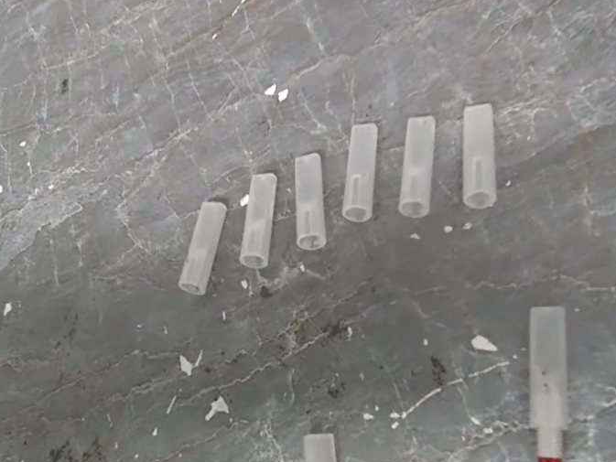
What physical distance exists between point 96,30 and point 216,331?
18.9cm

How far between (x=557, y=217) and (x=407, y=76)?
89 mm

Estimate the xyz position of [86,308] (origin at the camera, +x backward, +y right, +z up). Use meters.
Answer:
(-0.292, -0.107, -0.036)

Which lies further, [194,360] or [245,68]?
[245,68]

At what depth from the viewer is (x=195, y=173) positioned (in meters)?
0.30

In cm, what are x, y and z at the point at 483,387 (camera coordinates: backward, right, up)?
(-22.3, 6.4, -5.4)

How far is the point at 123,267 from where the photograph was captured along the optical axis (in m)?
0.29

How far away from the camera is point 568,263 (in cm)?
23.0

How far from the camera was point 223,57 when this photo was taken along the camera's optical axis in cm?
32.1

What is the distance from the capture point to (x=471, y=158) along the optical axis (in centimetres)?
24.9

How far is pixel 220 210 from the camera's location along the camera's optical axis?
0.28 m

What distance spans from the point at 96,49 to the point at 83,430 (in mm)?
196

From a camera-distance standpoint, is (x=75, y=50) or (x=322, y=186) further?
(x=75, y=50)

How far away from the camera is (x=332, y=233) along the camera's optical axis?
0.870 ft

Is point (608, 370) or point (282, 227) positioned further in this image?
point (282, 227)

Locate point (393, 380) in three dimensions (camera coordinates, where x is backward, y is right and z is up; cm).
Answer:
(-23.4, 3.2, -5.4)

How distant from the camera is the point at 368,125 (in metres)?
0.28

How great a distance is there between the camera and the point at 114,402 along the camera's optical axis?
0.883 ft

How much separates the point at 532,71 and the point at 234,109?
13.5cm

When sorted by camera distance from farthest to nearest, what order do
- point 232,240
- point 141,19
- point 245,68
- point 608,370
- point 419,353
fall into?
point 141,19, point 245,68, point 232,240, point 419,353, point 608,370

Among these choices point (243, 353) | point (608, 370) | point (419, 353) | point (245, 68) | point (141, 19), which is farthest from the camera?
point (141, 19)

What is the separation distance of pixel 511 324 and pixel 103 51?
0.840 ft

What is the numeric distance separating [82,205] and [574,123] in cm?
23.1
